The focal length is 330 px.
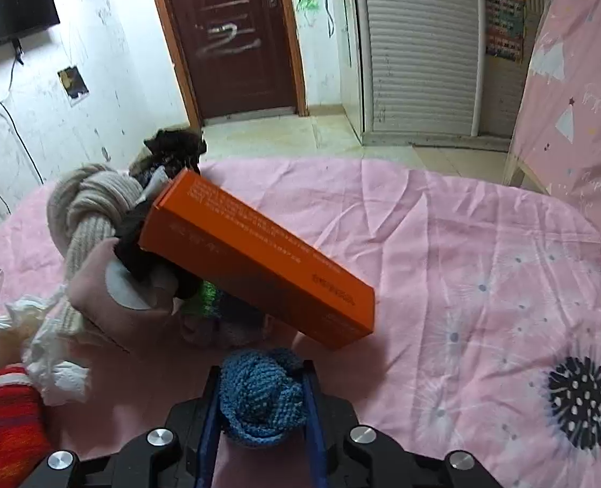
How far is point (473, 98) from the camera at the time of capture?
170.0 cm

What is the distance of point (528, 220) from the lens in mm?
188

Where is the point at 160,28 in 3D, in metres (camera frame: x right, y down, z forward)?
(-0.913, -1.590, 1.837)

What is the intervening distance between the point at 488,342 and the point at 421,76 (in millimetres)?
1927

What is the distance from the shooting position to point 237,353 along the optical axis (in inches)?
4.14

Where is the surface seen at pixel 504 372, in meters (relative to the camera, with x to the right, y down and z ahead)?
(0.093, 0.052, 0.118)

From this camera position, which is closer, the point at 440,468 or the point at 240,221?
the point at 440,468

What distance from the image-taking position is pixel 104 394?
0.120 m

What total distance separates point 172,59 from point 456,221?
2469 millimetres

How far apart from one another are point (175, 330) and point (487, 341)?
14.9 cm

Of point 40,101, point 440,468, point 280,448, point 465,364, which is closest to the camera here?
point 440,468

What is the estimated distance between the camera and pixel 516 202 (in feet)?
0.656

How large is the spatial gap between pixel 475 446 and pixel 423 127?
2070 millimetres

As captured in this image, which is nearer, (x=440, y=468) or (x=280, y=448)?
(x=440, y=468)

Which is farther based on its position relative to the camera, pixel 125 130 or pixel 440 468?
pixel 125 130

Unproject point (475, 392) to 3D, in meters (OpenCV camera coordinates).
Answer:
(0.075, 0.058, 0.114)

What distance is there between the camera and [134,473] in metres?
0.053

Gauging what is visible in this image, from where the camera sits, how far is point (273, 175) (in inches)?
9.35

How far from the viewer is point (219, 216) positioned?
10.6cm

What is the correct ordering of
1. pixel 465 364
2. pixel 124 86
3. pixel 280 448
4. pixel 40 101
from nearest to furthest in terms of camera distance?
1. pixel 280 448
2. pixel 465 364
3. pixel 40 101
4. pixel 124 86

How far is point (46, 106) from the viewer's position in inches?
43.27

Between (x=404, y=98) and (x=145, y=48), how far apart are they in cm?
179.1

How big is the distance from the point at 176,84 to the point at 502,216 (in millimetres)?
2535
